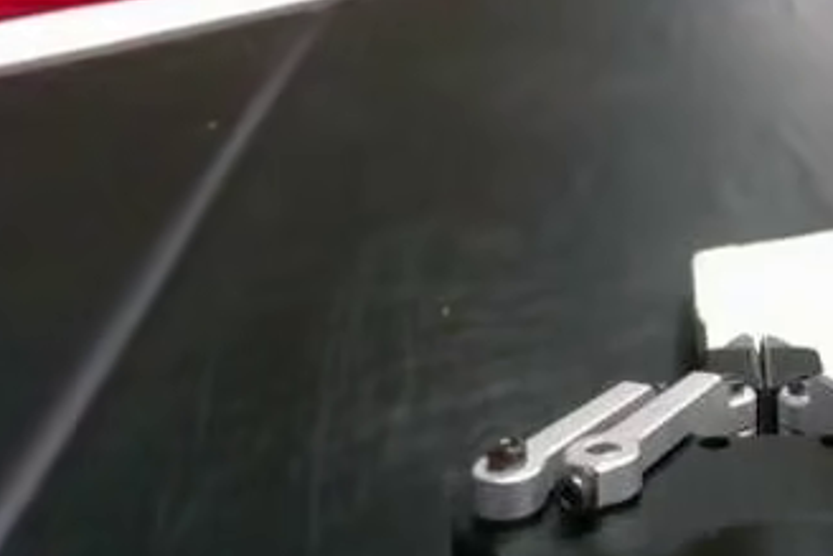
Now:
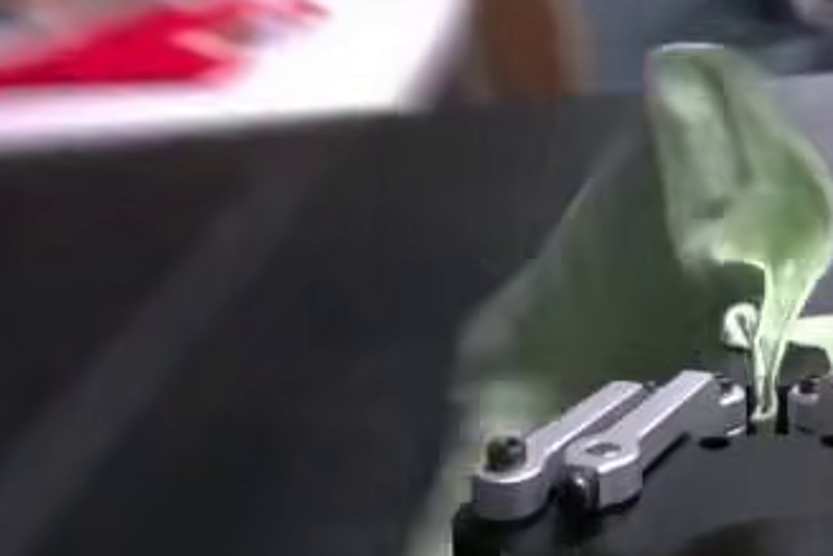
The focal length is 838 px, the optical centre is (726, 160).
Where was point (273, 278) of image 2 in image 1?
[275, 173]
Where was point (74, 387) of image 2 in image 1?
[96, 301]
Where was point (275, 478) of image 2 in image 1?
[305, 366]
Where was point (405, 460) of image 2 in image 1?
[432, 335]
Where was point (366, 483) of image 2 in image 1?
[397, 361]
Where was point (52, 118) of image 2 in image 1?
[29, 42]
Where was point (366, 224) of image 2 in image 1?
[363, 109]
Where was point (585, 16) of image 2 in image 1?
out of view
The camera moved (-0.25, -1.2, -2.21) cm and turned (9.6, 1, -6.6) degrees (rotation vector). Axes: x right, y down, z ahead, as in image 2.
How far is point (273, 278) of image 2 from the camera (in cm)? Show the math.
In image 1: (275, 173)
Lens distortion: small
Without the rotation = (275, 173) rotated by (-9.6, -1, 6.6) degrees = (244, 261)
Parallax in x = 244 − 273 = -29 px
Pixels from centre = 244 − 726 = -482 px
Depth = (focal length × move right − pixels from centre × move ahead) / parallax = (838 × (-0.25) − (-482) × (-2.21)) / (-29) = (-209.5 − 1065.22) / (-29) = -1274.72 / (-29) = 44.0 cm
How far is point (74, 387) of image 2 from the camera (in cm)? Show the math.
In image 1: (96, 301)
Lens distortion: too large to triangulate
Depth ≈ 37.0 cm
